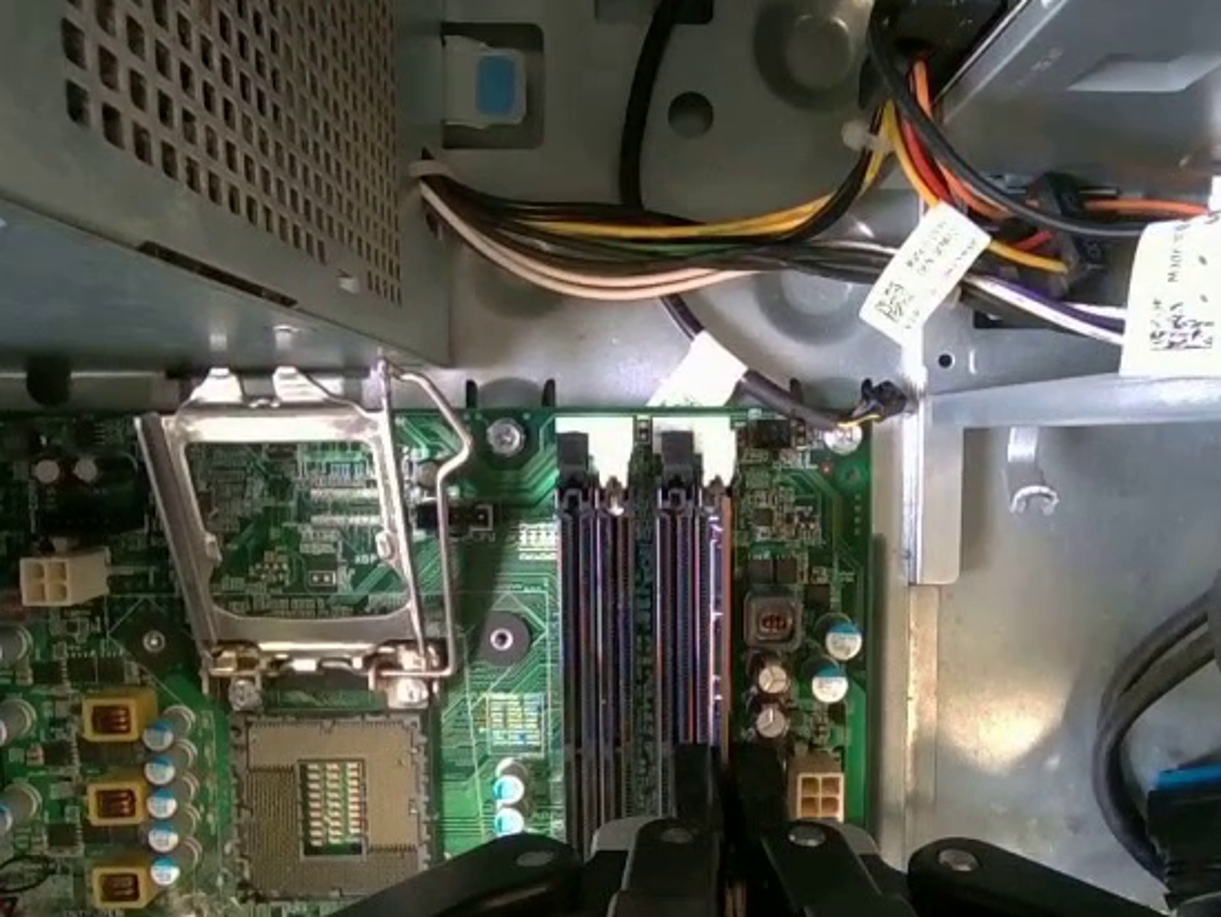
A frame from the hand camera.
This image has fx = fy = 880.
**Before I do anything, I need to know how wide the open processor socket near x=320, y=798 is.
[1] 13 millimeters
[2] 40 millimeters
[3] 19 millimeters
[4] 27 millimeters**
[2] 40 millimeters

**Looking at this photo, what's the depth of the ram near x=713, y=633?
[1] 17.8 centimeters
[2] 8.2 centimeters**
[1] 17.8 centimeters

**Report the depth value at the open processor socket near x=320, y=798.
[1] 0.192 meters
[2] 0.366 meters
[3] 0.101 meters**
[1] 0.192 meters

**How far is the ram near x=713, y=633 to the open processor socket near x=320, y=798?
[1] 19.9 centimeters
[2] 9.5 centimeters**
[2] 9.5 centimeters

